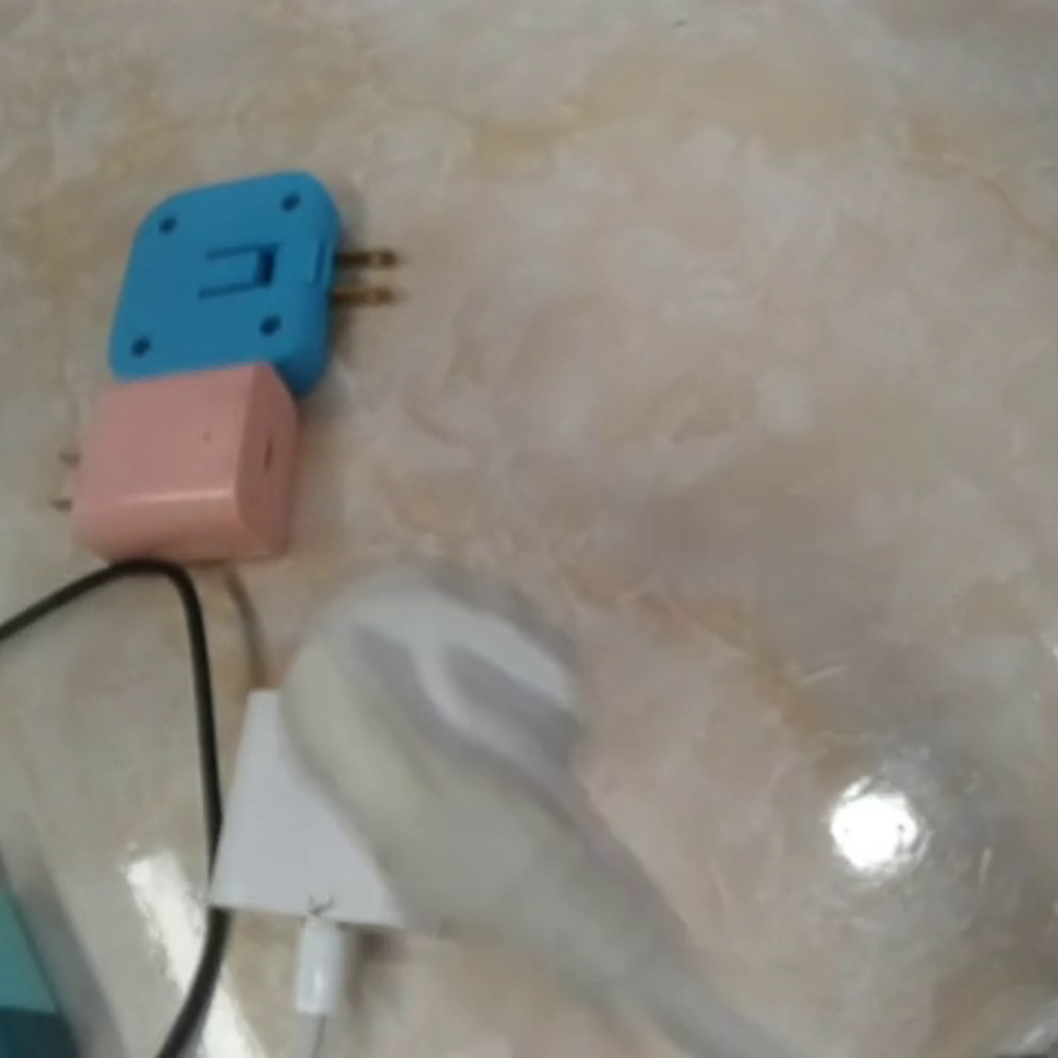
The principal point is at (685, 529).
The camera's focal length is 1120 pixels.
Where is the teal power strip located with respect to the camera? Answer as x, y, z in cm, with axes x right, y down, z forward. [-13.0, 9.8, 19.3]
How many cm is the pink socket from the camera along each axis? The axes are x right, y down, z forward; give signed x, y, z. [-11.0, -1.7, 23.7]
